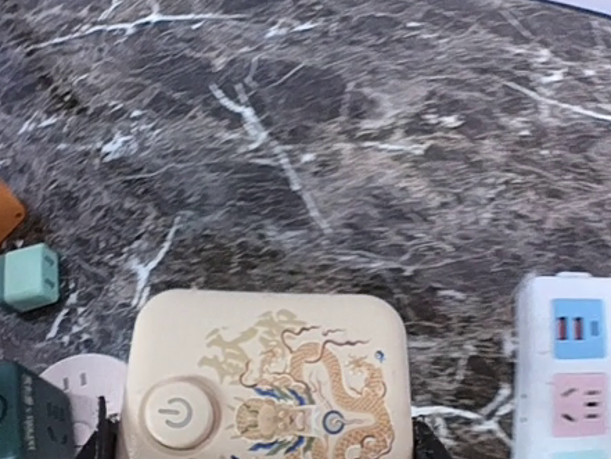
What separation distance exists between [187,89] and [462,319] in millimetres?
278

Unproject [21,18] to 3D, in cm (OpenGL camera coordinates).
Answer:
(-35.5, 26.3, -48.1)

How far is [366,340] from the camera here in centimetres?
9.2

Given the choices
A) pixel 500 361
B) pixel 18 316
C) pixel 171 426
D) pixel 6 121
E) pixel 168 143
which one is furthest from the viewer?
pixel 6 121

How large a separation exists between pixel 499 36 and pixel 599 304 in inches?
9.71

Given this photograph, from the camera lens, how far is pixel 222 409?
8.2cm

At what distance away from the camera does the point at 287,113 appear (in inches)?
13.90

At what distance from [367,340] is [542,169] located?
0.894 ft

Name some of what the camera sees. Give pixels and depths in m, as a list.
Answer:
- gold dragon (269,415): 0.082 m

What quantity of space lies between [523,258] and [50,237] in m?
0.338

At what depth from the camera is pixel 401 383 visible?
0.287 ft

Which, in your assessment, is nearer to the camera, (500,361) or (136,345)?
(136,345)

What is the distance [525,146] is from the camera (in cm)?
31.6

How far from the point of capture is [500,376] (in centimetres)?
25.3

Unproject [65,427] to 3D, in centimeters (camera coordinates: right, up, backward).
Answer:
(-12.9, -11.0, -22.1)

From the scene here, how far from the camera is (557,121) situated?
1.057 feet

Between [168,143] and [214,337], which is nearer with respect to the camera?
[214,337]

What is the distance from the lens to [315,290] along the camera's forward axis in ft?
0.951
